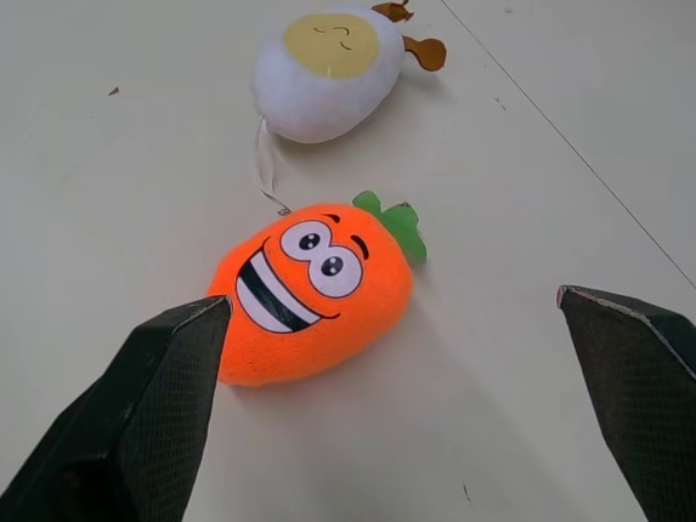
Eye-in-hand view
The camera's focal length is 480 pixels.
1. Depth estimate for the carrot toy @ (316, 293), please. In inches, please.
Around 7.0 inches.
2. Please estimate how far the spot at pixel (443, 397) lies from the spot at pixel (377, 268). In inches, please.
Around 3.0 inches.
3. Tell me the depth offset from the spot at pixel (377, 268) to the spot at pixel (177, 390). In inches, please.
Around -4.3 inches.
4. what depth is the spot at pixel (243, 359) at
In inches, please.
Around 6.8 inches.
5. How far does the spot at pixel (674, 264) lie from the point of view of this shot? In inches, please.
Around 11.3 inches.
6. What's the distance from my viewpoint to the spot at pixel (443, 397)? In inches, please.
Around 8.6 inches.
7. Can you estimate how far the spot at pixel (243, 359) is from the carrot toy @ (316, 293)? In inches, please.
Around 1.4 inches.
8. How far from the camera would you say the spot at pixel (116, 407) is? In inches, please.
Around 2.4 inches.
